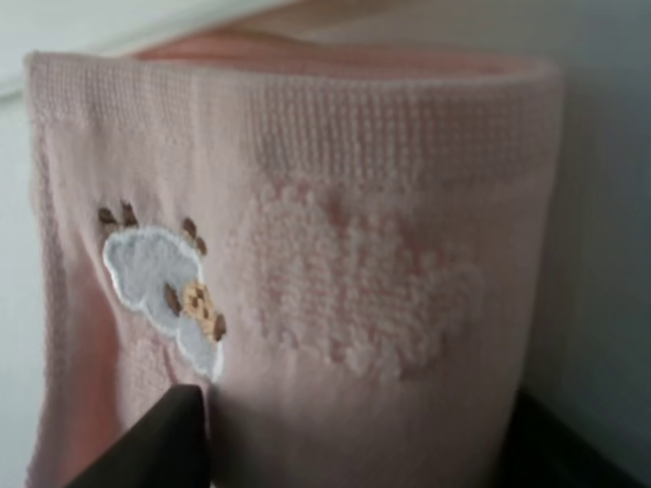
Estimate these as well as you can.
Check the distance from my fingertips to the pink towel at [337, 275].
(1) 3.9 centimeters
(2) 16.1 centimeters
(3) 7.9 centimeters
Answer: 1
